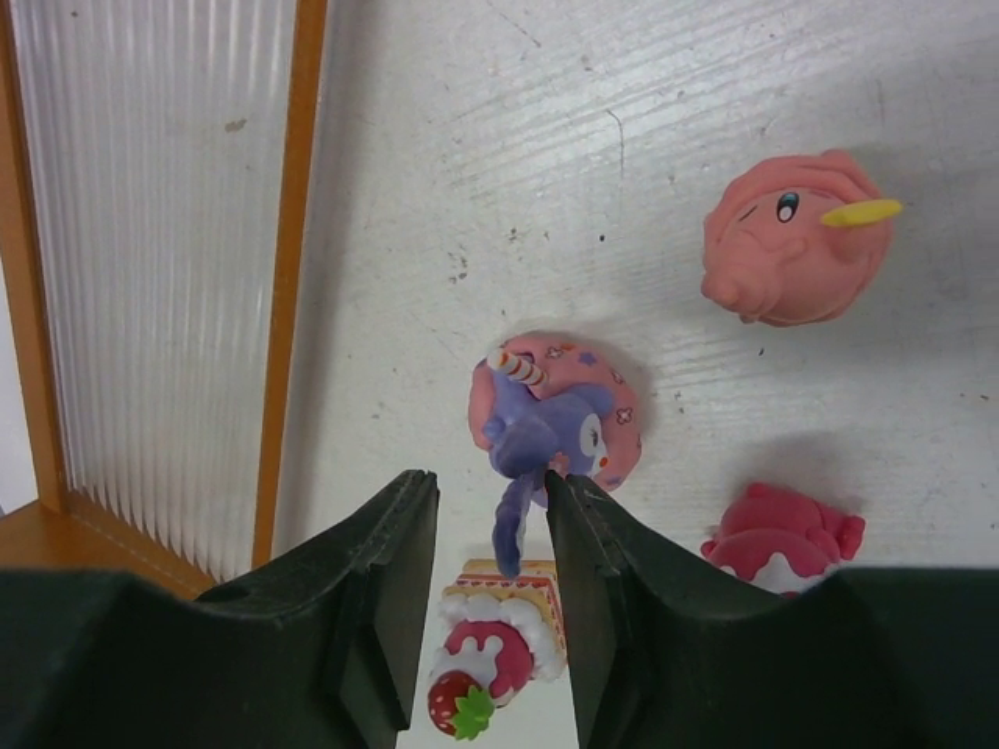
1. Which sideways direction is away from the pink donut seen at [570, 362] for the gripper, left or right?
left
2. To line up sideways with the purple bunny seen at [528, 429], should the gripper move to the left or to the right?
right
